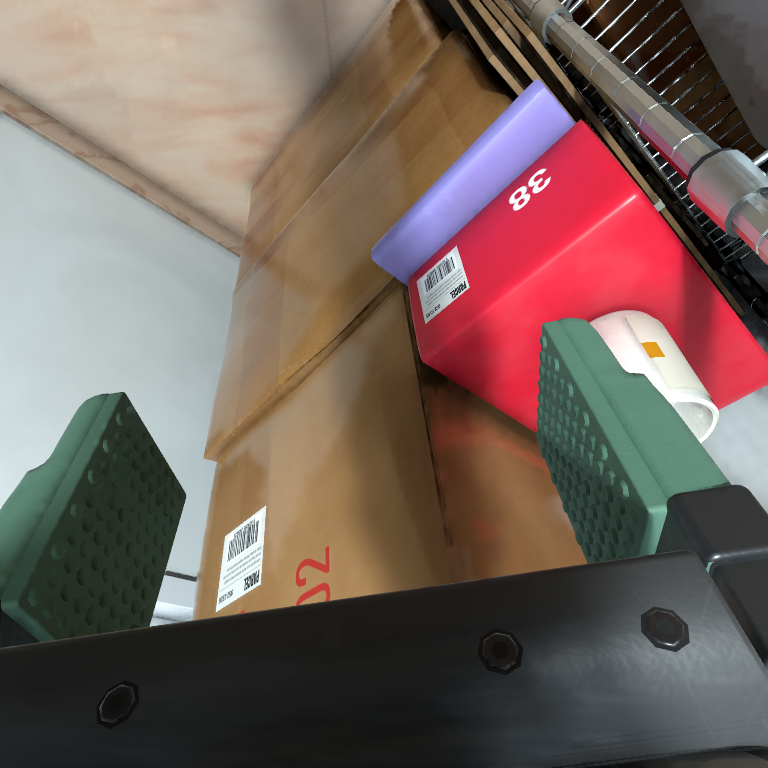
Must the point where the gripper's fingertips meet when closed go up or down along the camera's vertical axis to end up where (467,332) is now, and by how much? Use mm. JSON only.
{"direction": "up", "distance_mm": 49}

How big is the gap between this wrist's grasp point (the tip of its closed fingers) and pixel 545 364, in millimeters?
49

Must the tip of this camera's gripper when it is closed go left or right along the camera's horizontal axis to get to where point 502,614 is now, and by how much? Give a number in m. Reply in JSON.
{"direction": "right", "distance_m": 0.023}

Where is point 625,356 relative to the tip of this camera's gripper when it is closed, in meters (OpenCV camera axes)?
(0.183, -0.028, 0.249)

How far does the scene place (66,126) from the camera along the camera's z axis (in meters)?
1.14

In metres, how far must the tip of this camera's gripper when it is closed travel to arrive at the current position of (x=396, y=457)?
0.31

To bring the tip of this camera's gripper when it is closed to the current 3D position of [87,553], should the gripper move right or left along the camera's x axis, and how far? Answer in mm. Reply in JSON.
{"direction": "left", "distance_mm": 45}

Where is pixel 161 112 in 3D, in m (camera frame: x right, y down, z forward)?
(-0.477, -0.583, 1.136)

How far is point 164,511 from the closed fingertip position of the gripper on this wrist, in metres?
0.05

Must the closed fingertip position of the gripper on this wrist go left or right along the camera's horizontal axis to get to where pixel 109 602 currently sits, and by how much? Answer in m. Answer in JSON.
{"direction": "left", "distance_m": 0.043}

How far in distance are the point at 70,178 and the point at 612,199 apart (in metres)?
1.11

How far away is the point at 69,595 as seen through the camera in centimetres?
9.1

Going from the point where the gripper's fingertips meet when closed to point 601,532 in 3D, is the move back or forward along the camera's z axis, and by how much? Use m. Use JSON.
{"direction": "back", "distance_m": 0.032}

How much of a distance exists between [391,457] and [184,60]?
1.04 meters

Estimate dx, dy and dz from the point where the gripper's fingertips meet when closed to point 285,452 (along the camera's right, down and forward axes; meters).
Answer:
(-0.099, 0.067, 0.452)

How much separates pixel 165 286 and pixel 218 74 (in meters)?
0.45

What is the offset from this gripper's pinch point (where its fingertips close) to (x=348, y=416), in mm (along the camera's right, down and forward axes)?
(-25, 23, 384)

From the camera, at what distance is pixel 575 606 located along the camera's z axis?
2.37 inches

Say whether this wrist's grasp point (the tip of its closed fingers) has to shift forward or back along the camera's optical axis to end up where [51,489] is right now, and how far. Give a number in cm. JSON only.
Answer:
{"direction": "back", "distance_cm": 3.3}

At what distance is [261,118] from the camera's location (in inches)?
45.74
